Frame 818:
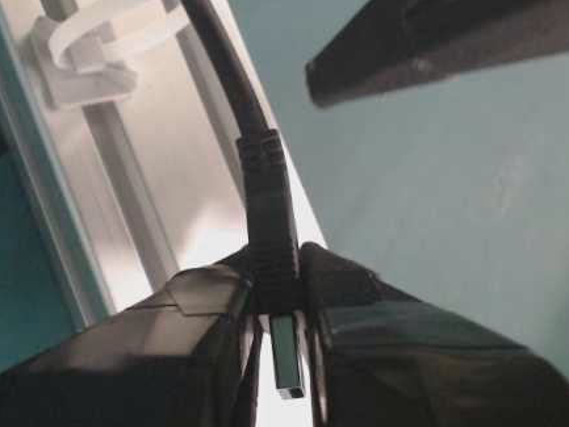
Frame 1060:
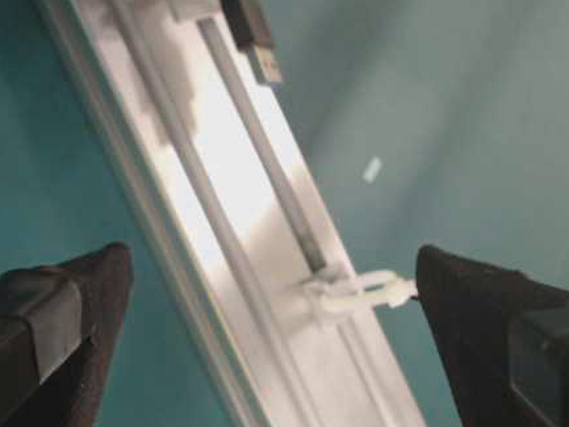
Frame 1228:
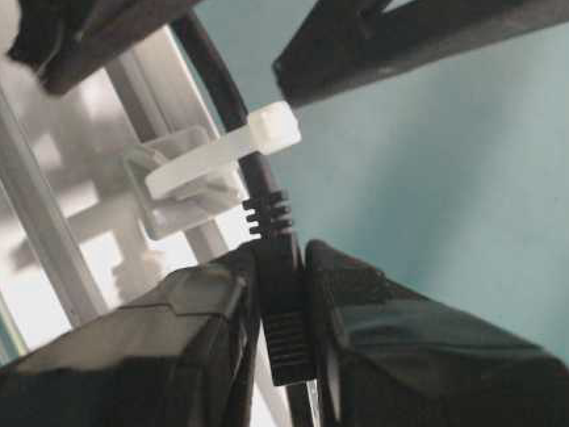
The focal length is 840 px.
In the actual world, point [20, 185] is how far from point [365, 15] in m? 0.072
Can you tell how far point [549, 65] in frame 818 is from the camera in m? 0.302
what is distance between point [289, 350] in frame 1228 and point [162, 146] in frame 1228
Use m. 0.048
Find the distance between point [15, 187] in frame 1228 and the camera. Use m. 0.160
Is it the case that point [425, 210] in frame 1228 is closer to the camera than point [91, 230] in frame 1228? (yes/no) No.
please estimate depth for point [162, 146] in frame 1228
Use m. 0.167
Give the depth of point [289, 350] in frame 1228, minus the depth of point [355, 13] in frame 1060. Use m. -0.219
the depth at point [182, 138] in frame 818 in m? 0.196
